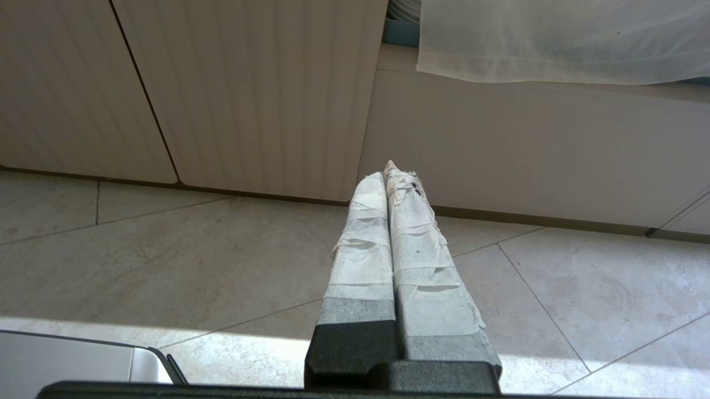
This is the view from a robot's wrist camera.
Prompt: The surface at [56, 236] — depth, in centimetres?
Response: About 79 cm.

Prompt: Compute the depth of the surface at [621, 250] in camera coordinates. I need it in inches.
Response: About 38 in.

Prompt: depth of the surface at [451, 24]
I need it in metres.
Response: About 0.61 m.

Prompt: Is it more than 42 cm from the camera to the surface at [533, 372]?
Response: Yes.

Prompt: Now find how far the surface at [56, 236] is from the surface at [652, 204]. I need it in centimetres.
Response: About 143 cm.

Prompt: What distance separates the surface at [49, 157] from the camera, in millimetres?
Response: About 800 mm.

